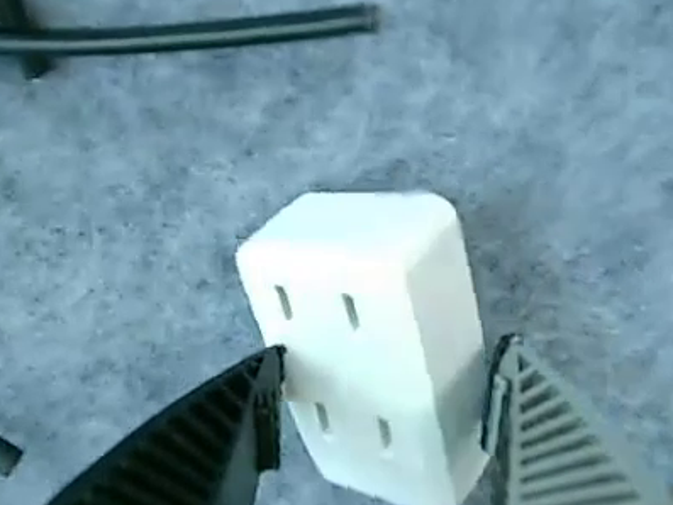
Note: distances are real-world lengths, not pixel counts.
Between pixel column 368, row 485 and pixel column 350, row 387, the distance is 2.3 cm.
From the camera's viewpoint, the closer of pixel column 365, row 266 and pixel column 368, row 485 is pixel column 365, row 266.
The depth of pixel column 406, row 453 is 13.2 cm.
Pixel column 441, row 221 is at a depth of 12.0 cm.
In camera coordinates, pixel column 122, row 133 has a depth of 12.8 cm.
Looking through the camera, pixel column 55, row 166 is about 12.9 cm away.
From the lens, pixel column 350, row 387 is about 13.1 cm away.
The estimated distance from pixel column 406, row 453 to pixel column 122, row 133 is 7.3 cm.
